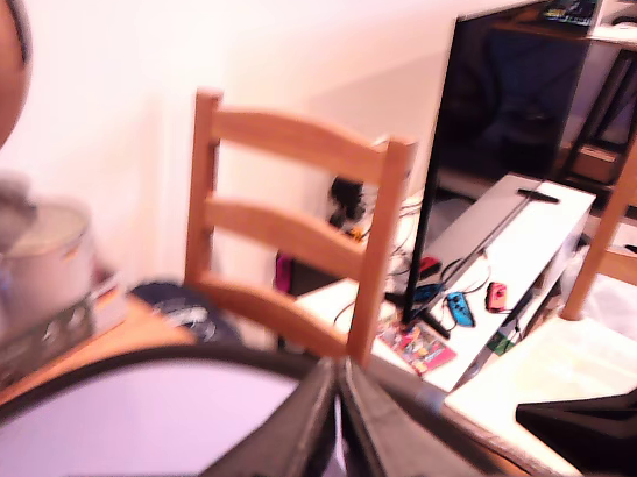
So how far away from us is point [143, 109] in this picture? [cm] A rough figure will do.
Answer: 74cm.
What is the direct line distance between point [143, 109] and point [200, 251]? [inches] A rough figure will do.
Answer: 9in.
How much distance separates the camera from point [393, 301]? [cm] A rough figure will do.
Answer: 114cm.
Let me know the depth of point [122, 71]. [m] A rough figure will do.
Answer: 0.69m.
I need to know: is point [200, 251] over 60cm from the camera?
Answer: Yes.
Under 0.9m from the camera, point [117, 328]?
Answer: Yes.
